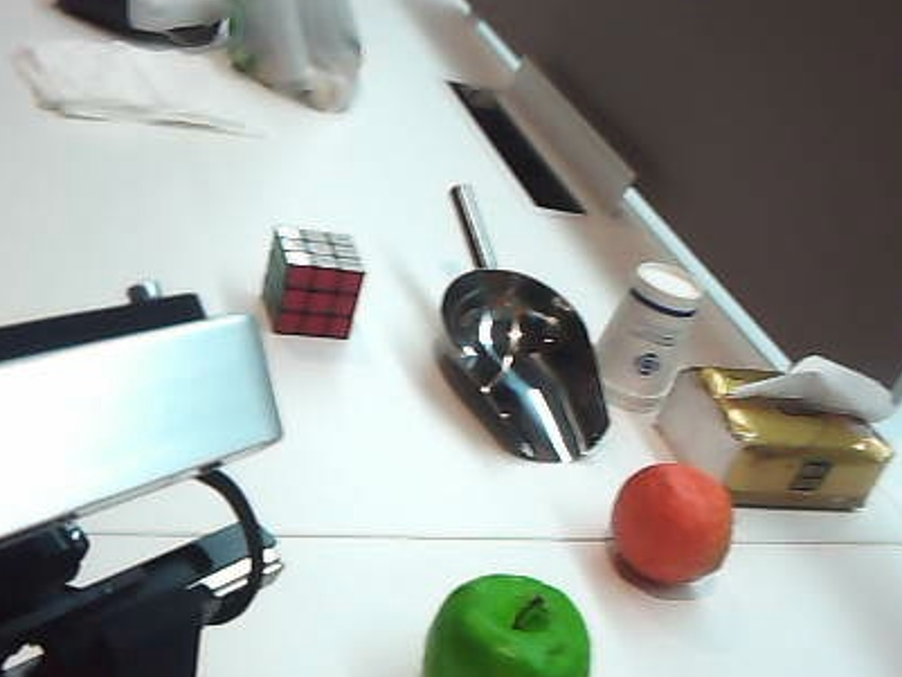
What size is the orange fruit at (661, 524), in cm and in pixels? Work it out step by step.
Actual size ≈ 7.0 cm
Edge pixels: (612, 524), (732, 524)
Apparent size = 732 − 612 = 120 px
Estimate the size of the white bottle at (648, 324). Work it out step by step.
Actual size ≈ 11.6 cm
Edge pixels: (620, 407), (669, 264)
Apparent size = √((669 − 620)² + (407 − 264)²) = 151 px
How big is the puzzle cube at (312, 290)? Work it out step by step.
Actual size ≈ 7.5 cm
Edge pixels: (307, 334), (319, 231)
Apparent size = √((319 − 307)² + (334 − 231)²) = 104 px
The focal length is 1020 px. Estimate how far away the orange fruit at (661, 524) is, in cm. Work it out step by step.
Distance from the camera = focal length × actual size / apparent size = 1020 × 7.0 / 120 = 59.5 cm
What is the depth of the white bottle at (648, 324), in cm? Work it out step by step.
Distance from the camera = focal length × actual size / apparent size = 1020 × 11.6 / 151 = 78.4 cm
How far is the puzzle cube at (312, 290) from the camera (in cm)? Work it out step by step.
Distance from the camera = focal length × actual size / apparent size = 1020 × 7.5 / 104 = 73.6 cm
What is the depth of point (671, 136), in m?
1.086
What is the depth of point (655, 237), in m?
1.121
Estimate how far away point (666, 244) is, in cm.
111.0
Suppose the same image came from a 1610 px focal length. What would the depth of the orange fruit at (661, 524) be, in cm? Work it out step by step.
Distance from the camera = focal length × actual size / apparent size = 1610 × 7.0 / 120 = 93.9 cm
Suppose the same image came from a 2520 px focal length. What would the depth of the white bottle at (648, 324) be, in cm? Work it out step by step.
Distance from the camera = focal length × actual size / apparent size = 2520 × 11.6 / 151 = 193.6 cm
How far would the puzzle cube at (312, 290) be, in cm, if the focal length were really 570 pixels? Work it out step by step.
Distance from the camera = focal length × actual size / apparent size = 570 × 7.5 / 104 = 41.1 cm
